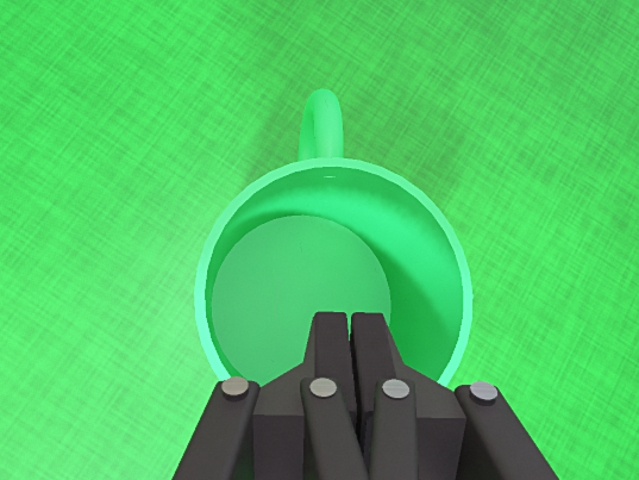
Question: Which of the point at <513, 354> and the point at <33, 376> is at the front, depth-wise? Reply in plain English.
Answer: Between the point at <513, 354> and the point at <33, 376>, the one more in the foreground is the point at <33, 376>.

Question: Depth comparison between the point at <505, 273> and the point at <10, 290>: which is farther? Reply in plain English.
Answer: For the point at <505, 273> versus the point at <10, 290>, the deeper object is the point at <505, 273>.

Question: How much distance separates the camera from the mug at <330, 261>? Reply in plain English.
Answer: Looking through the camera, the mug at <330, 261> is about 9.9 inches away.

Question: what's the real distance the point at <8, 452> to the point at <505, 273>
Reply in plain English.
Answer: The straight-line distance between the point at <8, 452> and the point at <505, 273> is 9.0 inches.

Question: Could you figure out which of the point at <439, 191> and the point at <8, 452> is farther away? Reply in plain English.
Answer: Between the point at <8, 452> and the point at <439, 191>, the one that lies farther from the camera is the point at <439, 191>.

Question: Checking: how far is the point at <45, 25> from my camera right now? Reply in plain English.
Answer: Seen from the camera, the point at <45, 25> lies at a depth of 9.9 inches.

